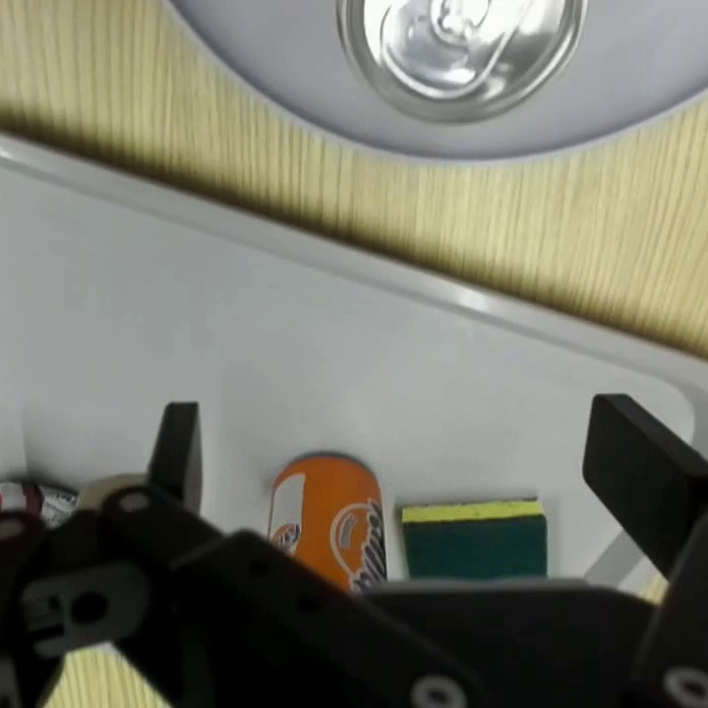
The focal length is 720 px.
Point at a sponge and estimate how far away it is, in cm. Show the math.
Location: (474, 546)
Edges: (402, 544), (547, 537)
Apparent size = sqrt((547 - 402)^2 + (544 - 537)^2) = 145 px
Real size ≈ 7.2 cm
Depth = focal length * real size / apparent size = 720 * 7.2 / 145 = 35.8 cm
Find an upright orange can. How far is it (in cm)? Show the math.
Location: (324, 515)
Edges: (268, 521), (383, 521)
Apparent size = 383 - 268 = 115 px
Real size ≈ 5.4 cm
Depth = focal length * real size / apparent size = 720 * 5.4 / 115 = 33.8 cm
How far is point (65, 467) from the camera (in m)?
0.377
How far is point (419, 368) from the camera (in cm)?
32.8
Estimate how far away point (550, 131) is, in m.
0.267
